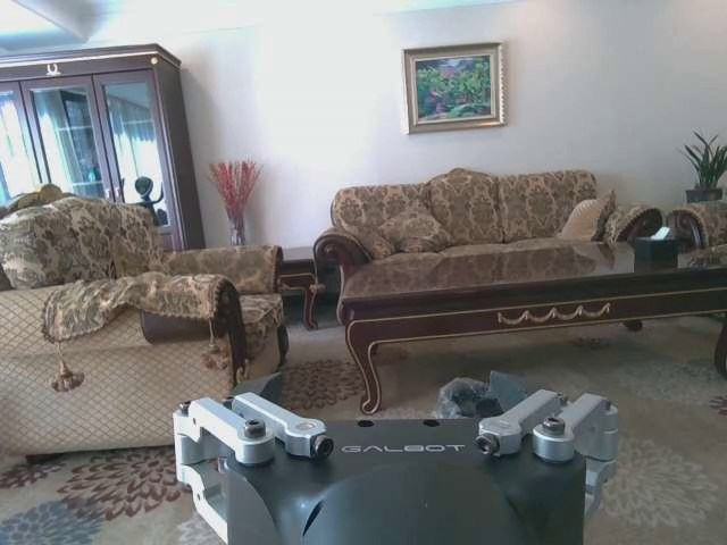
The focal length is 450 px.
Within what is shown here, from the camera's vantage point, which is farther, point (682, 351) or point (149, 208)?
point (149, 208)

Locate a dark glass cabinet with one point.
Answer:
(97, 130)

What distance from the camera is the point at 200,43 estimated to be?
355.0cm

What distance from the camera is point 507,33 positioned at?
3557 millimetres

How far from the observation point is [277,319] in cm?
211.6

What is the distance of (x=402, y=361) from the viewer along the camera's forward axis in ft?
7.958

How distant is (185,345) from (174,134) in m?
2.375

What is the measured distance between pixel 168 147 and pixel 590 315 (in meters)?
3.008

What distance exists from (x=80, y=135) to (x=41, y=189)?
183.9 centimetres

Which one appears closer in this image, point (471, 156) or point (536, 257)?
point (536, 257)

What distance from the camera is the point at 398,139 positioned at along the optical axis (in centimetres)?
370.4

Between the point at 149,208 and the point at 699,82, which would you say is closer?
the point at 149,208

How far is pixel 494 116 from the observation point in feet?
12.016

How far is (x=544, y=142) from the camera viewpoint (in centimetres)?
371.6

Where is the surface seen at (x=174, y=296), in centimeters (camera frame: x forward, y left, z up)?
(144.3, 61.7, -6.0)

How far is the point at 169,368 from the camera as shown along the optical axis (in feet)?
5.264

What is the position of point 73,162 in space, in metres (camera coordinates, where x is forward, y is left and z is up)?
(3.386, 2.226, 0.881)

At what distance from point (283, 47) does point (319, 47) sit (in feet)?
0.951
